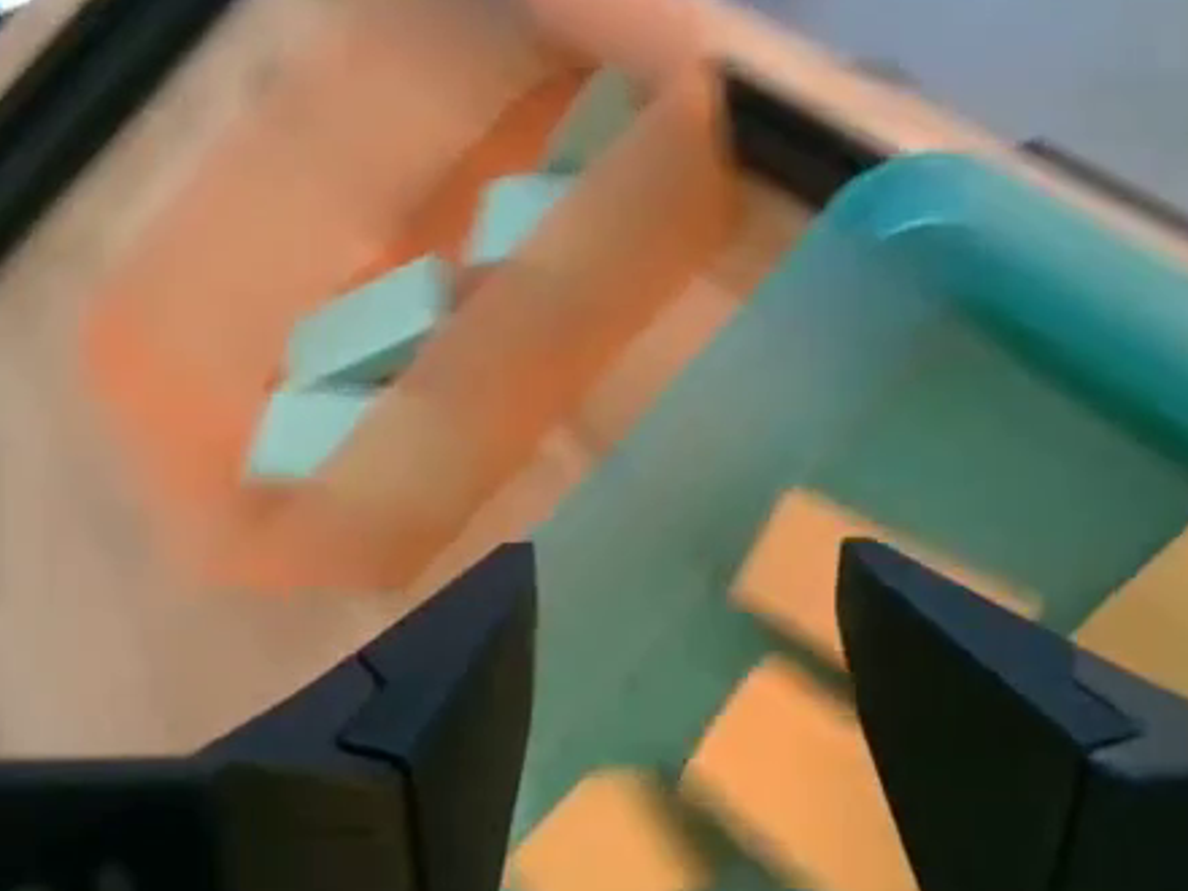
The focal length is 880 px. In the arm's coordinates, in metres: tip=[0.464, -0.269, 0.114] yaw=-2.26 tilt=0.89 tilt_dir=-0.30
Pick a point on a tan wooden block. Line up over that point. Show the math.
Tan wooden block: at (778, 770)
Where the gripper would land: (868, 699)
Error right in the image ≈ -0.014 m
Error up in the image ≈ -0.017 m
Image right, in the arm's axes = (cos(yaw), sin(yaw)) = (cos(-2.26), sin(-2.26)) = (-0.636, -0.772)
Image up, in the arm's axes = (-sin(yaw), cos(yaw)) = (0.772, -0.636)
Move = error right · image right + error up · image up = -0.014 · (-0.636, -0.772) + (-0.017) · (0.772, -0.636) = (-0.004, 0.022) m
Target = tip + move = (0.464, -0.269) + (-0.004, 0.022) = (0.460, -0.247) m
Distance to move = √((-0.004)² + 0.022²) = 0.022 m
Lined up before moving (within 0.02 m)? 0.022 ≥ 0.02, so no
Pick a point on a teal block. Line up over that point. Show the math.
Teal block: at (360, 333)
Where the gripper would land: (868, 699)
Error right in the image ≈ -0.146 m
Error up in the image ≈ 0.121 m
Image right, in the arm's axes = (cos(yaw), sin(yaw)) = (cos(-2.26), sin(-2.26)) = (-0.636, -0.772)
Image up, in the arm's axes = (-sin(yaw), cos(yaw)) = (0.772, -0.636)
Move = error right · image right + error up · image up = -0.146 · (-0.636, -0.772) + 0.121 · (0.772, -0.636) = (0.186, 0.036) m
Target = tip + move = (0.464, -0.269) + (0.186, 0.036) = (0.650, -0.233) m
Distance to move = √(0.186² + 0.036²) = 0.189 m
Lined up before moving (within 0.02 m)? 0.189 ≥ 0.02, so no
